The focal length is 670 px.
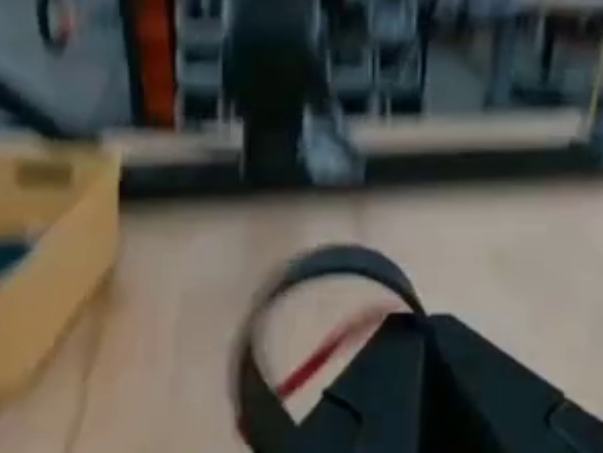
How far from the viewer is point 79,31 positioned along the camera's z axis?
2.588m

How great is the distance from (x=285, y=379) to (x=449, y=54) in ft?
11.502

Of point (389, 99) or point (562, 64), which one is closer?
point (389, 99)

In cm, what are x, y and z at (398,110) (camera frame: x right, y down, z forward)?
(33.2, -39.4, 224.7)

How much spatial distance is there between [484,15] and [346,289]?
5.968 ft

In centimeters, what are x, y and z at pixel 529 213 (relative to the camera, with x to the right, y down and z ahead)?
(20.3, -1.2, 57.6)

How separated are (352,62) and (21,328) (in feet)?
6.368

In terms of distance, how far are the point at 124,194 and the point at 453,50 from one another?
3377mm

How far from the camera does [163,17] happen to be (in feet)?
7.819

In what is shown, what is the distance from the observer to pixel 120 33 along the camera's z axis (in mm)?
2449

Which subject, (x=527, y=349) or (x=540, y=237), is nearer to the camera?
(x=527, y=349)

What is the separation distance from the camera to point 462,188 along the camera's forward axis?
0.626 m

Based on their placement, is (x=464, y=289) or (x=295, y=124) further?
(x=295, y=124)

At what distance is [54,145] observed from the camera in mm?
568

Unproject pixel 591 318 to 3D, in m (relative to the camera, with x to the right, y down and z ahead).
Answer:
(0.198, 0.062, 0.440)

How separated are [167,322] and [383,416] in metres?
0.393

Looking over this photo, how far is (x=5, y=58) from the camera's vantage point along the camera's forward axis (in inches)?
144.78

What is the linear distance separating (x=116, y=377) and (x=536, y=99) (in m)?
2.988

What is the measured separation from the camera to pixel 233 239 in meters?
0.545

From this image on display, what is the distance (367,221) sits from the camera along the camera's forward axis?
1.871ft

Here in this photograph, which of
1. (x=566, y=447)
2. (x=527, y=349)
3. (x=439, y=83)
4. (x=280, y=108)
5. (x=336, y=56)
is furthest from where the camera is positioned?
(x=439, y=83)

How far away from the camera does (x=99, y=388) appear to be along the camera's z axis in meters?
0.393

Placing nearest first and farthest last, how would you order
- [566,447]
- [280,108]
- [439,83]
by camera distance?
1. [566,447]
2. [280,108]
3. [439,83]
